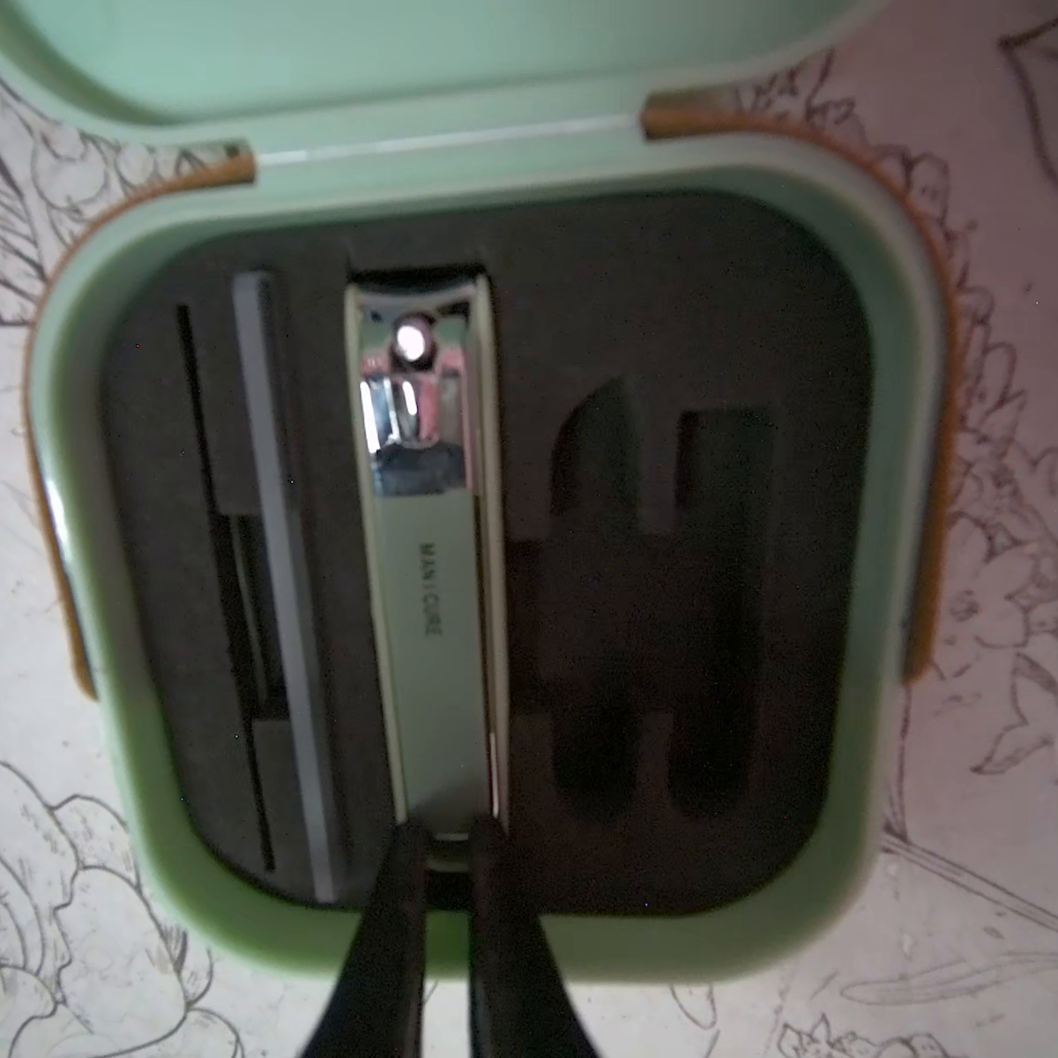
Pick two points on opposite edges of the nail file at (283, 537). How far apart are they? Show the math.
Real size ≈ 9.1 cm
Edge pixels: (249, 273), (331, 902)
Size in the image = √((331 - 249)² + (902 - 273)²) = 634 px
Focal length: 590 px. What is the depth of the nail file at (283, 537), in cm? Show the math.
Depth = focal length × real size / size in the image = 590 × 9.1 / 634 = 8.5 cm
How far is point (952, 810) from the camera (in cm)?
10.0
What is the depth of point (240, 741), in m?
0.09
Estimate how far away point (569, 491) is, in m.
0.08
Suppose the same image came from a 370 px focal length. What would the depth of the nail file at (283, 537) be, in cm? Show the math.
Depth = focal length × real size / size in the image = 370 × 9.1 / 634 = 5.3 cm
